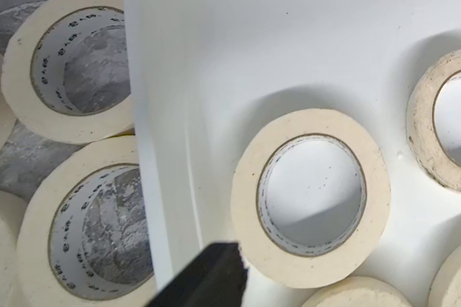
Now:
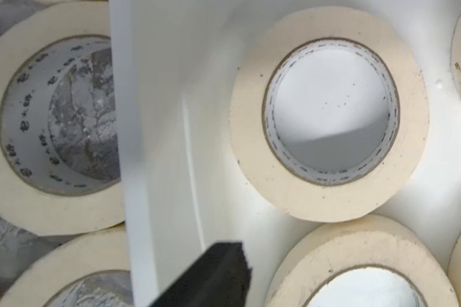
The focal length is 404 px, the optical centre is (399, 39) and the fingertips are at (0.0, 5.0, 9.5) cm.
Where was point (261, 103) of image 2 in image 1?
[255, 197]
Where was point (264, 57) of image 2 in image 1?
[254, 159]
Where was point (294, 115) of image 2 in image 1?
[283, 202]
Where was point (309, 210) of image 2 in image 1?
[302, 280]
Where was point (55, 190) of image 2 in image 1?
[95, 297]
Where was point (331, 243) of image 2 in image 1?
[322, 304]
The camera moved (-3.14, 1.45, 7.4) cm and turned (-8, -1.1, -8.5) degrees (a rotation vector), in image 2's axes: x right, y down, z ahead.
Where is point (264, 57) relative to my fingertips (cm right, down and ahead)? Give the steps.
Match in image 1: (254, 159)
Lens distortion: small, but non-square pixels can throw off triangulation
Estimated depth ≈ 23.5 cm
Right of the camera = (x − centre x) × depth / focal length = (264 − 399) × 23.5 / 404 = -7.9 cm
Down from the camera = (y − centre y) × depth / focal length = (57 − 39) × 23.5 / 404 = 1.0 cm
From the fingertips = (right, down, depth) − fingertips = (-7.9, 1.0, 23.5) − (0.0, 5.0, 9.5) = (-7.9, -4.0, 14.0) cm
Between the fingers? no
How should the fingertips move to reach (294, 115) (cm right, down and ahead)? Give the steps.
Match in image 1: (283, 202)
Lens distortion: small, but non-square pixels can throw off triangulation
Estimated depth ≈ 26.7 cm
Right of the camera ≈ -7.0 cm
Down from the camera ≈ 4.7 cm
From the fingertips = (right, down, depth) − fingertips = (-7.0, 4.7, 26.7) − (0.0, 5.0, 9.5) = (-7.0, -0.3, 17.2) cm
Between the fingers? no
